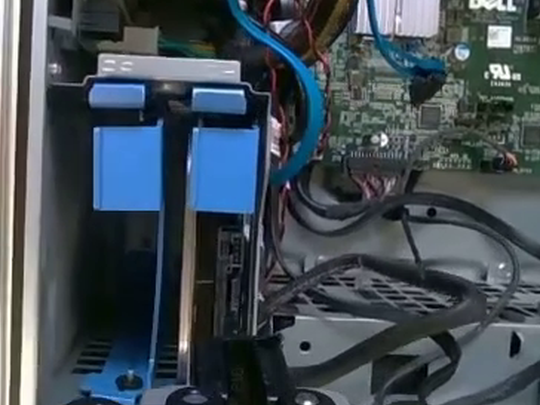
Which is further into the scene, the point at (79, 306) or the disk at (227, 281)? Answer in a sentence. It would be the point at (79, 306).
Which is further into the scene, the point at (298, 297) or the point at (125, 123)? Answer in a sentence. It would be the point at (298, 297).
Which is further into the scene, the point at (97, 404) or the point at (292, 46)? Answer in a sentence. It would be the point at (292, 46).
